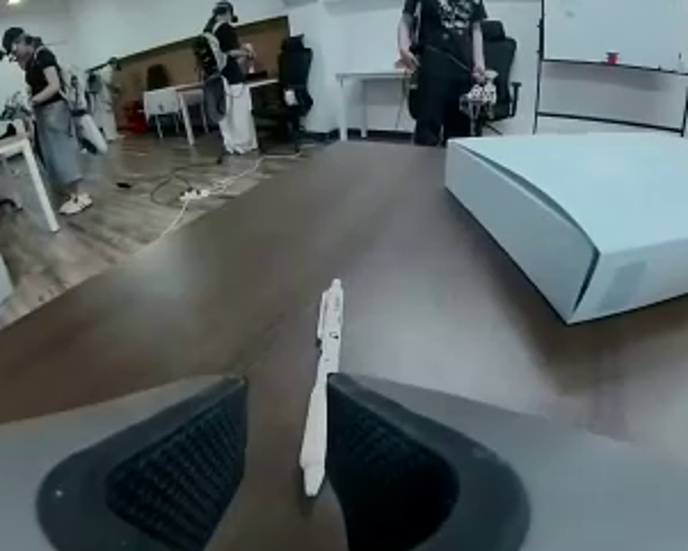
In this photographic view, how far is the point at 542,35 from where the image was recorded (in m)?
2.22

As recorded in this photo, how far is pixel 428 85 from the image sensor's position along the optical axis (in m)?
1.95

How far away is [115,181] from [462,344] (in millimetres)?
3811

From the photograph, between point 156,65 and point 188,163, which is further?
point 156,65

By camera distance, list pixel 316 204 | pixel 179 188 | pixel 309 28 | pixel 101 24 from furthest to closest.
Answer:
pixel 101 24, pixel 309 28, pixel 179 188, pixel 316 204

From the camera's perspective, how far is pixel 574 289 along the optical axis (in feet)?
0.66

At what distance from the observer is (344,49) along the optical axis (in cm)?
309.0

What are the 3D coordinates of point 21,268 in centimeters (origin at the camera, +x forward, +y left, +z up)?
(168.2, 205.3, -5.4)

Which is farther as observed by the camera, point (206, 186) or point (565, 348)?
point (206, 186)

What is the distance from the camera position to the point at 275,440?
0.545 ft

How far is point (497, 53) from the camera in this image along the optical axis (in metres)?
2.50

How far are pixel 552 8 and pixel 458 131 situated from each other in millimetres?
1440

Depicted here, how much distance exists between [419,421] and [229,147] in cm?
387.0

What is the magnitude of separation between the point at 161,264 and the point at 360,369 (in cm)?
20.9

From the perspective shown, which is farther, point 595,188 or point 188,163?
point 188,163

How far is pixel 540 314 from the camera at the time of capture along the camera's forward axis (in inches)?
8.98

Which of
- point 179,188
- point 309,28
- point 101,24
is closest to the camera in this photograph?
point 179,188

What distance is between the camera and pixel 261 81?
11.250 ft

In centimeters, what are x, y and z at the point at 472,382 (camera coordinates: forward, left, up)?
(19.1, -7.1, -6.0)

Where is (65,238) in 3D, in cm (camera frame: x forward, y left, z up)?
(201.2, 199.8, 18.6)

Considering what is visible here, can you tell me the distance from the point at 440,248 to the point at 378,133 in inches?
142.33

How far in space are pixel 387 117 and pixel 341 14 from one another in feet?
3.90

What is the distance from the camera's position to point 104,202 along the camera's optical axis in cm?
255.4
